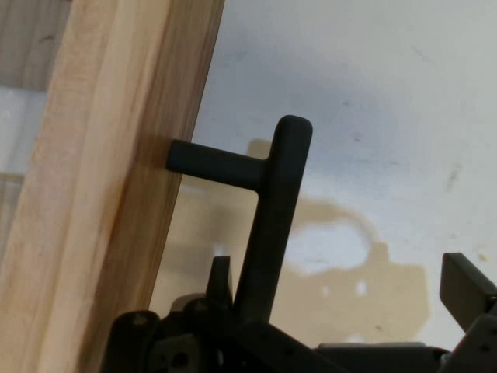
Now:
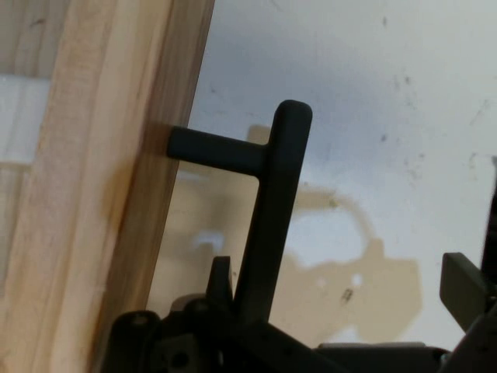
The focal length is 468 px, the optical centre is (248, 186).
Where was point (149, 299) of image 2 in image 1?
hidden
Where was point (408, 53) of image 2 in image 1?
out of view
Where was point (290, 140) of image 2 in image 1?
moved
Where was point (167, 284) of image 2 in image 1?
[316, 332]
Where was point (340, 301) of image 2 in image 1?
hidden
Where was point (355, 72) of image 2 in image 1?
out of view
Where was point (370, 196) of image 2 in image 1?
out of view
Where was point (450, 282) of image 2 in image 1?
on the gripper
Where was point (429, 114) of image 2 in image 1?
out of view
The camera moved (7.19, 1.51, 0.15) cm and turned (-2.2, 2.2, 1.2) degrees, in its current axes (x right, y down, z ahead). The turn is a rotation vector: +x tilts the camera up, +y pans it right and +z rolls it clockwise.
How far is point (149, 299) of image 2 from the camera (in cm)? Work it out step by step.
In image 1: hidden, so can't triangulate
Depth ≈ 25.4 cm
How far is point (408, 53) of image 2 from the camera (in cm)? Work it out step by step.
In image 1: out of view, so can't triangulate
Depth ≈ 26.7 cm
